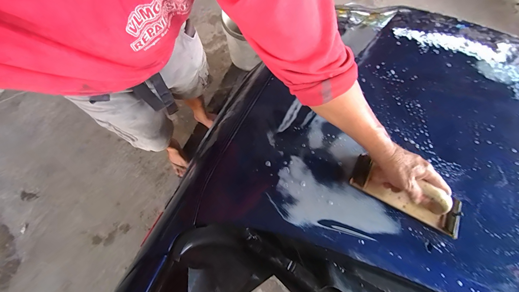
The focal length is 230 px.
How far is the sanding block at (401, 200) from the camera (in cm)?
48.8
